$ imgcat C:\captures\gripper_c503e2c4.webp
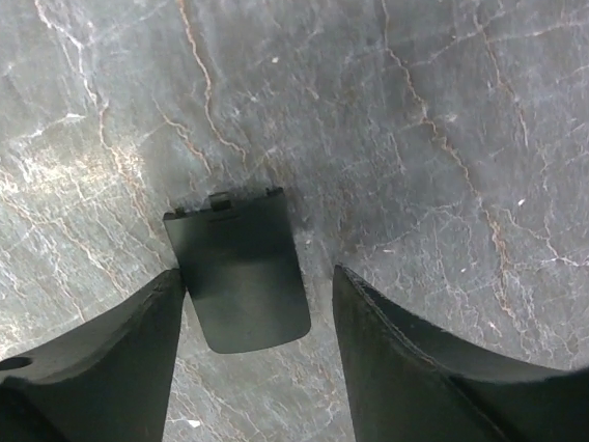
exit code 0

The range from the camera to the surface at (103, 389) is 72 mm.
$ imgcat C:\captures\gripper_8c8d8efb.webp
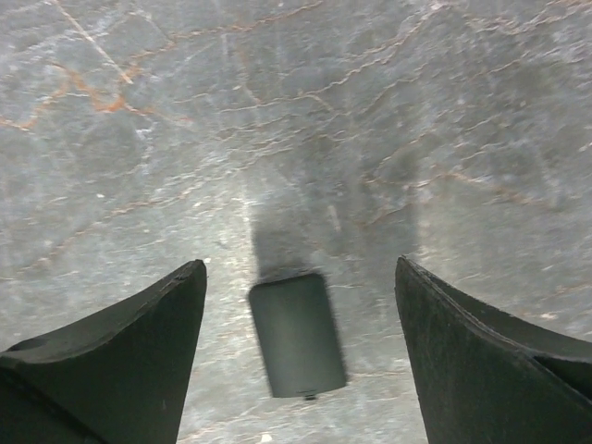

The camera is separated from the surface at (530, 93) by 169 mm.
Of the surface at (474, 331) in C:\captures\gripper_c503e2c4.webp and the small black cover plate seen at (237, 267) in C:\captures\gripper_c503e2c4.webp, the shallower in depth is the small black cover plate seen at (237, 267) in C:\captures\gripper_c503e2c4.webp.
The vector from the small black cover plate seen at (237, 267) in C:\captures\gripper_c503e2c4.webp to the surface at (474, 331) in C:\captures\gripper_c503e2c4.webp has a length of 96 mm.
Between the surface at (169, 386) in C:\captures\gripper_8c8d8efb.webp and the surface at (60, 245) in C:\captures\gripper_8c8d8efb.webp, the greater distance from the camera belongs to the surface at (60, 245) in C:\captures\gripper_8c8d8efb.webp.
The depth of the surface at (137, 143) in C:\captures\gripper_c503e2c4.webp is 129 mm.
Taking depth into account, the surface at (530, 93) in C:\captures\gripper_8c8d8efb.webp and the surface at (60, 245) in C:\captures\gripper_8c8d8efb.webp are 235 mm apart.
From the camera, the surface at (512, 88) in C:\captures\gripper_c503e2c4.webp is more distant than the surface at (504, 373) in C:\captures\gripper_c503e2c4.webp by 70 mm.
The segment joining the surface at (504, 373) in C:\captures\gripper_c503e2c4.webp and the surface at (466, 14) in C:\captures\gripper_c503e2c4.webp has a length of 99 mm.
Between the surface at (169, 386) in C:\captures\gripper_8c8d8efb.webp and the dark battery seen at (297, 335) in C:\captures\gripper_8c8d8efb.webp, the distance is 90 mm.
